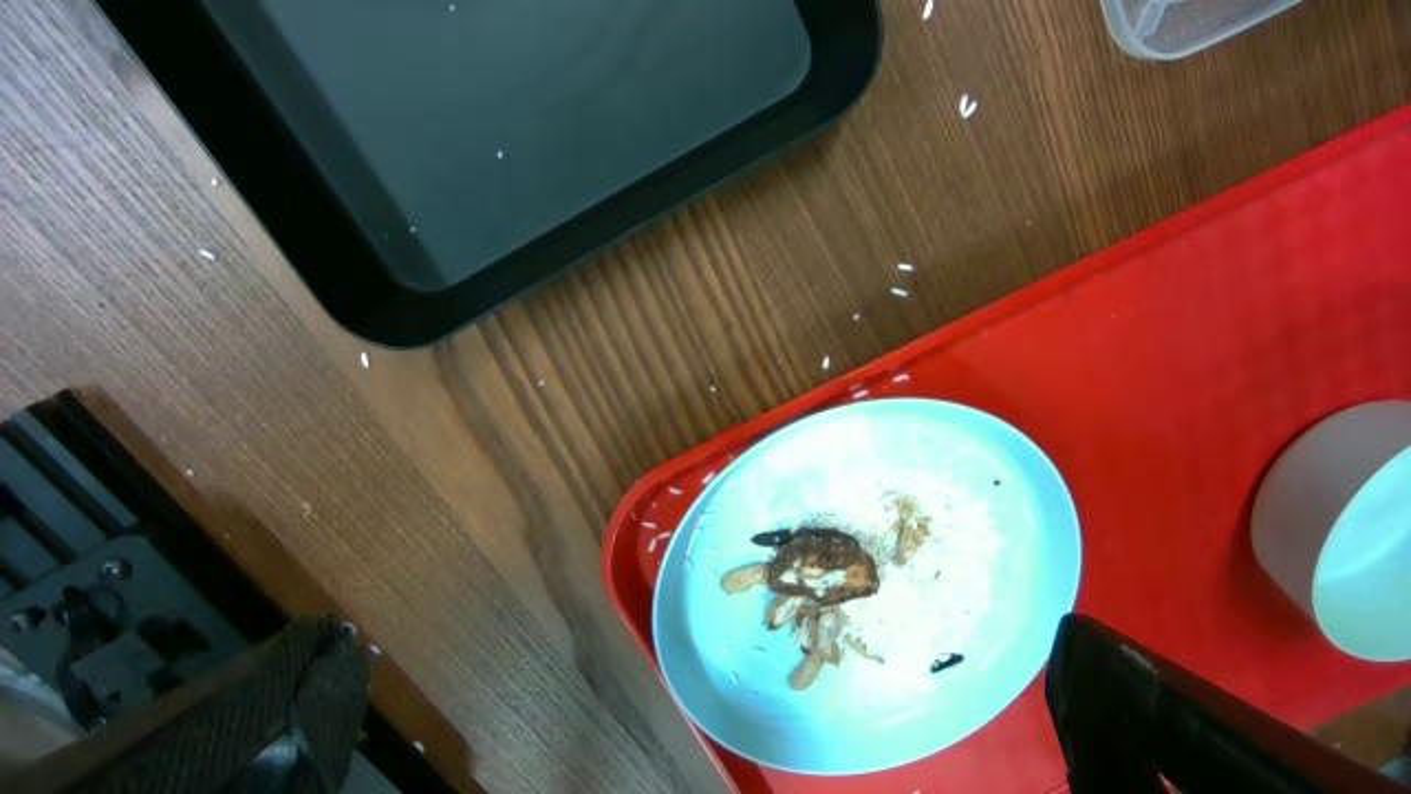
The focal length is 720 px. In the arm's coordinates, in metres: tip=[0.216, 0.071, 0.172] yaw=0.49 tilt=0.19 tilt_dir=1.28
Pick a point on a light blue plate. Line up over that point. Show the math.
Light blue plate: at (854, 726)
Spot straight below the gripper: (639, 330)
Error right in the picture ≈ 0.097 m
Error up in the picture ≈ -0.190 m
Picture right, in the arm's axes = (cos(yaw), sin(yaw)) = (cos(0.49), sin(0.49)) = (0.882, 0.471)
Picture up, in the arm's axes = (-sin(yaw), cos(yaw)) = (-0.471, 0.882)
Move = error right · picture right + error up · picture up = 0.097 · (0.882, 0.471) + (-0.190) · (-0.471, 0.882) = (0.175, -0.122) m
Goal = tip + move = (0.216, 0.071) + (0.175, -0.122) = (0.391, -0.051) m
Distance to move = √(0.175² + (-0.122)²) = 0.213 m
Lined up to begin with (within 0.02 m)? 0.213 ≥ 0.02, so no
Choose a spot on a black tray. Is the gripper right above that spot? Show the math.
Black tray: at (400, 301)
Spot straight below the gripper: (639, 330)
Error right in the picture ≈ -0.082 m
Error up in the picture ≈ 0.014 m
Picture right, in the arm's axes = (cos(yaw), sin(yaw)) = (cos(0.49), sin(0.49)) = (0.882, 0.471)
Picture up, in the arm's axes = (-sin(yaw), cos(yaw)) = (-0.471, 0.882)
Move = error right · picture right + error up · picture up = -0.082 · (0.882, 0.471) + 0.014 · (-0.471, 0.882) = (-0.079, -0.026) m
Goal = tip + move = (0.216, 0.071) + (-0.079, -0.026) = (0.137, 0.045) m
Distance to move = √((-0.079)² + (-0.026)²) = 0.083 m
Lined up (within 0.02 m)? 0.083 ≥ 0.02, so no
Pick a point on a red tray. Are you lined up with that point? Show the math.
Red tray: at (1222, 329)
Spot straight below the gripper: (639, 330)
Error right in the picture ≈ 0.246 m
Error up in the picture ≈ -0.003 m
Picture right, in the arm's axes = (cos(yaw), sin(yaw)) = (cos(0.49), sin(0.49)) = (0.882, 0.471)
Picture up, in the arm's axes = (-sin(yaw), cos(yaw)) = (-0.471, 0.882)
Move = error right · picture right + error up · picture up = 0.246 · (0.882, 0.471) + (-0.003) · (-0.471, 0.882) = (0.218, 0.113) m
Goal = tip + move = (0.216, 0.071) + (0.218, 0.113) = (0.434, 0.184) m
Distance to move = √(0.218² + 0.113²) = 0.246 m
Lined up (within 0.02 m)? 0.246 ≥ 0.02, so no
